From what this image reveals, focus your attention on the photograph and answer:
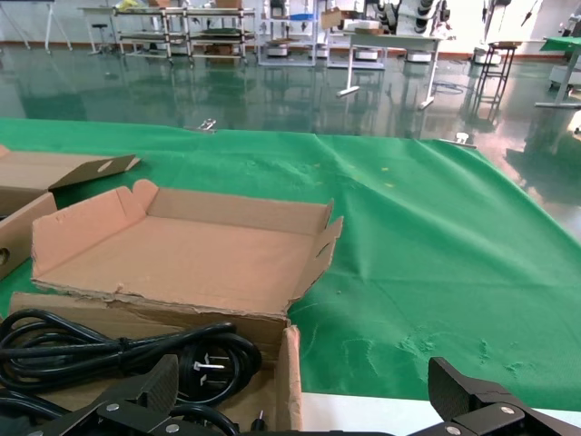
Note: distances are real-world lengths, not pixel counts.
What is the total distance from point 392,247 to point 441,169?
0.25 meters

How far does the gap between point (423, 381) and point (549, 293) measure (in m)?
0.18

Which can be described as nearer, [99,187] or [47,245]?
[47,245]

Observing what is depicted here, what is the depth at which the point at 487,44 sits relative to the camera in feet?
11.06

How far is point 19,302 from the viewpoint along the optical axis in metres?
0.29

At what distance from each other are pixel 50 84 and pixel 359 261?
14.921 feet

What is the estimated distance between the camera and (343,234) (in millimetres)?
431

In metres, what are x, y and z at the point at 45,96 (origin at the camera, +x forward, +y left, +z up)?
(3.398, 2.382, 1.187)

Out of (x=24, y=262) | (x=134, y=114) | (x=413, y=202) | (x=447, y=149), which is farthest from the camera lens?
(x=134, y=114)

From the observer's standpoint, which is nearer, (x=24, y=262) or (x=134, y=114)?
(x=24, y=262)

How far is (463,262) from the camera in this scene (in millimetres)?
383

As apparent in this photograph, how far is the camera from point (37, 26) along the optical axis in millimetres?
4849

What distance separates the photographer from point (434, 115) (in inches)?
115.69

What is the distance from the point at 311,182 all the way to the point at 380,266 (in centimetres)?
21.0

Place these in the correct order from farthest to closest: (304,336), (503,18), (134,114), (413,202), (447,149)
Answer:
1. (503,18)
2. (134,114)
3. (447,149)
4. (413,202)
5. (304,336)

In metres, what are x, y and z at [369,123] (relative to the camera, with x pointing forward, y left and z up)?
(2.803, -0.604, 0.754)

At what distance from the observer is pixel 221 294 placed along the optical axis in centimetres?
29.9

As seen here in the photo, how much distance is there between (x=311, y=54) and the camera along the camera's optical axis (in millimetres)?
4649

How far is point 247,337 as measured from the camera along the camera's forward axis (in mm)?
270

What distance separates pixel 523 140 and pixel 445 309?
275.8 centimetres

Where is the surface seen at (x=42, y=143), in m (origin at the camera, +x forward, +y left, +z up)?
(0.667, 0.474, 0.143)

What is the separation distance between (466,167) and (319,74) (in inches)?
150.52

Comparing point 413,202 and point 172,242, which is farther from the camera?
point 413,202
